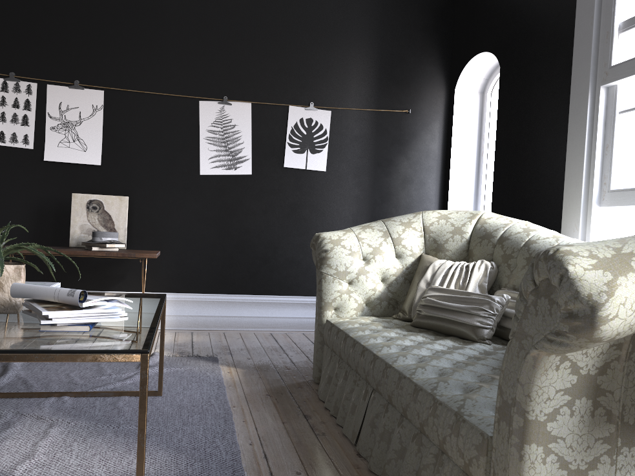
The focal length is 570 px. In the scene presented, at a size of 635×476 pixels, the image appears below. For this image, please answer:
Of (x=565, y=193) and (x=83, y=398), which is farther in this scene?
(x=565, y=193)

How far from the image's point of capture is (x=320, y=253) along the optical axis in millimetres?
3618

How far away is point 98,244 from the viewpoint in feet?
14.4

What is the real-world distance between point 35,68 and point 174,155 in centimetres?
133

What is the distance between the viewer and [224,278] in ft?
17.2

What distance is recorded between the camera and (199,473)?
2.16 m

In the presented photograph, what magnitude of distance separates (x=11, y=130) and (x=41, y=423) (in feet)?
10.2

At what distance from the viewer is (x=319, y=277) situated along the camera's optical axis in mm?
3569

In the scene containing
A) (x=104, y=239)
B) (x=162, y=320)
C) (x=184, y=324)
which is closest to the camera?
(x=162, y=320)

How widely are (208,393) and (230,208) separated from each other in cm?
234

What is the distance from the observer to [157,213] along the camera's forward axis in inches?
201

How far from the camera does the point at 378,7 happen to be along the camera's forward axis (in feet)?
18.1

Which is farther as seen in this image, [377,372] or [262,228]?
[262,228]

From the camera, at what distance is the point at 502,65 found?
4.76m

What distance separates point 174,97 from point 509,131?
2.88 m

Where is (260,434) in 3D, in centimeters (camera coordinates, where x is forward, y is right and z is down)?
(261, -26, 90)

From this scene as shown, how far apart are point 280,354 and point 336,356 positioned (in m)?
1.26

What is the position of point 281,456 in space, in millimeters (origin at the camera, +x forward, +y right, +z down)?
(2373, -149, 913)

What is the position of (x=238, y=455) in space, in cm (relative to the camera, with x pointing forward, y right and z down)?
(235, -33, 90)

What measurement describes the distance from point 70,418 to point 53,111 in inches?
123

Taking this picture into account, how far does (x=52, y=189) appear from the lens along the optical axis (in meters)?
4.91

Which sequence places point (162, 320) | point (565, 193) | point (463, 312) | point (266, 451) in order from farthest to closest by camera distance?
1. point (565, 193)
2. point (162, 320)
3. point (463, 312)
4. point (266, 451)
